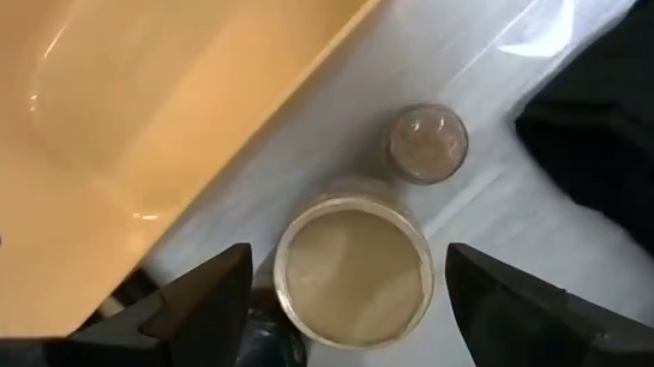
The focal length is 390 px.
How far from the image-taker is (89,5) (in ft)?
0.82

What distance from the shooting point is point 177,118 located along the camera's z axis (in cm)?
25.8

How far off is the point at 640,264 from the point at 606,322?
22.2cm

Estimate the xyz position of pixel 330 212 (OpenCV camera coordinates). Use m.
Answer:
(0.001, 0.011, 0.140)

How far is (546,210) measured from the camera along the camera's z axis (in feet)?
0.77

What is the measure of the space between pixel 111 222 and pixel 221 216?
75 mm

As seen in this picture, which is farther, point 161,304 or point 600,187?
point 600,187

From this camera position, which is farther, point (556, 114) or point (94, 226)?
point (94, 226)

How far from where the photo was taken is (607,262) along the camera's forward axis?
0.23m

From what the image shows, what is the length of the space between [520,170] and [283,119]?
0.483ft

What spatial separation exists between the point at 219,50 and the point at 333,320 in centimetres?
18.4

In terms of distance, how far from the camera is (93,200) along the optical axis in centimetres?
26.3

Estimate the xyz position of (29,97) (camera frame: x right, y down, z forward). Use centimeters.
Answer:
(-20.8, -6.0, 26.6)

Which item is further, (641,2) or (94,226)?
(94,226)

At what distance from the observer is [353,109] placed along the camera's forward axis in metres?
0.24

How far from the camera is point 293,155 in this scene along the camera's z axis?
0.820ft

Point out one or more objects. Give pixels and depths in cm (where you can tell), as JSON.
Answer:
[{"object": "dark-topped jar", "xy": [262, 354]}, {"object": "wide tan-topped jar", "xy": [354, 275], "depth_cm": 14.5}, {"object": "smaller brownish-topped jar", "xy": [426, 143], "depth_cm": 18.1}]

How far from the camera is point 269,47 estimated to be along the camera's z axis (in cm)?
24.3
